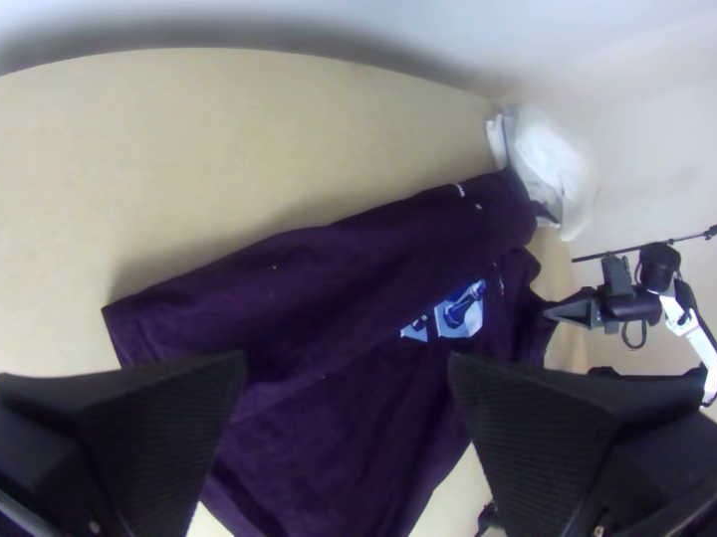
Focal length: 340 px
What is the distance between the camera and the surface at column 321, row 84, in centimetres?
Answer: 37.8
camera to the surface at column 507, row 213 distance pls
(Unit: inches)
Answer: 19.3
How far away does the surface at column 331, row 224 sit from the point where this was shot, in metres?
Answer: 0.332
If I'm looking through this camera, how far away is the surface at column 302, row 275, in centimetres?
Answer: 29.7
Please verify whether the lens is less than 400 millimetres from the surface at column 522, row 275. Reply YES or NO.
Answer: NO.
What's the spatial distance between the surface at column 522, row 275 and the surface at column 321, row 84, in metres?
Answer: 0.417
